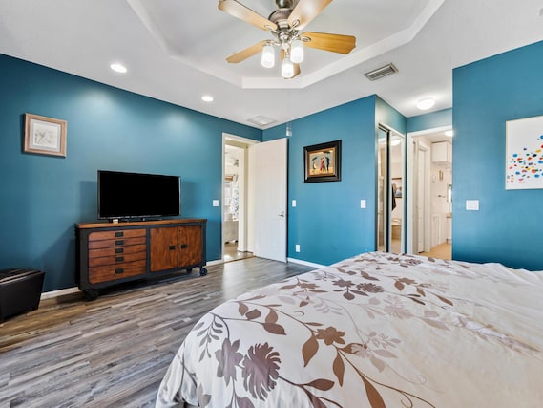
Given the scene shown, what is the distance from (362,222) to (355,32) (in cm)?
230

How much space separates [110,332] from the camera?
2.05 meters

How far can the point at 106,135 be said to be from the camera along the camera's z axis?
126 inches

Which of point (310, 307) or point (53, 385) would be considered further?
point (53, 385)

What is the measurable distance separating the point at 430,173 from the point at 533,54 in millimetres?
3691

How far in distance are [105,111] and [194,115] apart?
125cm

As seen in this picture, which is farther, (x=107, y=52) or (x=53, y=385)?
(x=107, y=52)

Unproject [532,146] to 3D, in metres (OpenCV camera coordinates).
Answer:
(2.39, -0.52, 2.14)

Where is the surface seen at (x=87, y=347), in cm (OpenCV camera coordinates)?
(-139, 108, 185)

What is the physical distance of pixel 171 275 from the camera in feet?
11.9

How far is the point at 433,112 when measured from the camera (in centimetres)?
384

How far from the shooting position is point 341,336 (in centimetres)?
79

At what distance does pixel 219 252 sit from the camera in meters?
4.35

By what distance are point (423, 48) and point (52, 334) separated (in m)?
4.18

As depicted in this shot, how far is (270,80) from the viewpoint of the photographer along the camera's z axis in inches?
124

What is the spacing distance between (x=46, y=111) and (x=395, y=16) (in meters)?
3.76

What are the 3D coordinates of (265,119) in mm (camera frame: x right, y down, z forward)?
(-102, -1553, 4461)

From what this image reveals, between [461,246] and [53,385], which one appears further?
[461,246]

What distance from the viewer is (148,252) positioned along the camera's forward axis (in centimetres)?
312

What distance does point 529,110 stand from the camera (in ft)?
7.17

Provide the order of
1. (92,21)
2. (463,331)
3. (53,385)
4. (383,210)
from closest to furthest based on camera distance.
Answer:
(463,331)
(53,385)
(92,21)
(383,210)

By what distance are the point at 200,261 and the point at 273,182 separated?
1955mm

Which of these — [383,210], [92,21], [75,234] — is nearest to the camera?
[92,21]
